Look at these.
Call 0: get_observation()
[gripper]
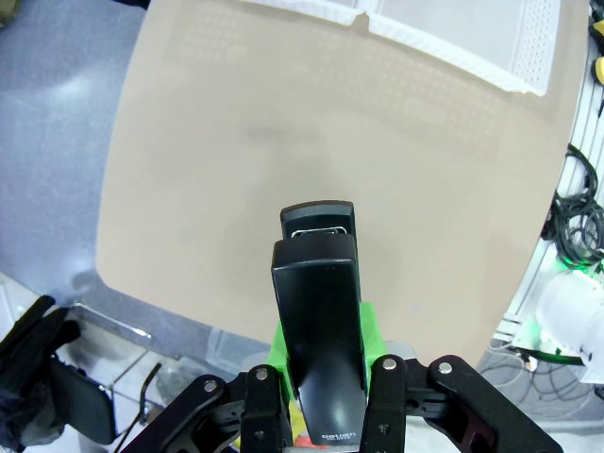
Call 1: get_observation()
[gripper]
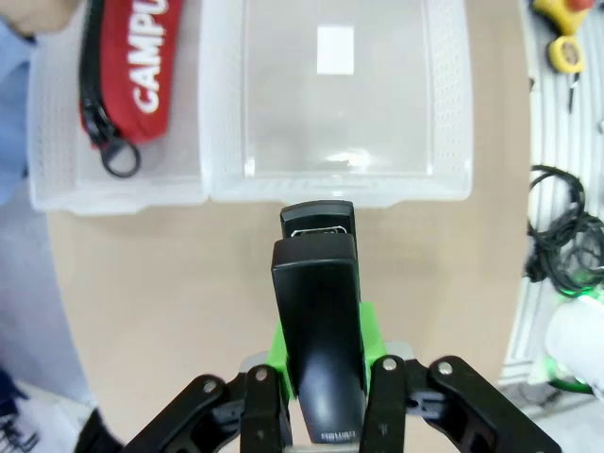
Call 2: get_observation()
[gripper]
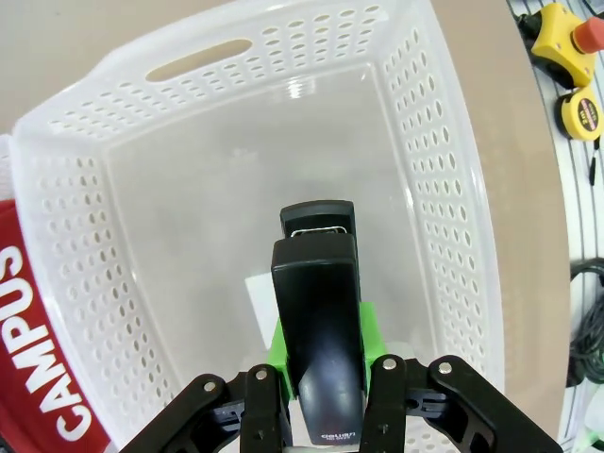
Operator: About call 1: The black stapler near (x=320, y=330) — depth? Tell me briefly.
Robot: Roughly 10.9 centimetres.
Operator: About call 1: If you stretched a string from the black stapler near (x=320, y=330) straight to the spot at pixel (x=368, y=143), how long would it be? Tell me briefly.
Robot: 25.1 centimetres
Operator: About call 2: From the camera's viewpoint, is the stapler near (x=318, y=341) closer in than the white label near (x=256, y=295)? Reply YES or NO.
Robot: YES.
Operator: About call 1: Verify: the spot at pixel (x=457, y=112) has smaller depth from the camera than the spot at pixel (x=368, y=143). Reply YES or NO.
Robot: YES.
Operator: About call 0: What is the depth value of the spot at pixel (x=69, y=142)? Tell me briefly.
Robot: It's about 132.5 centimetres away.
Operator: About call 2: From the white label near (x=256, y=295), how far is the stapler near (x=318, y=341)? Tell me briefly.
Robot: I get 10.8 centimetres.
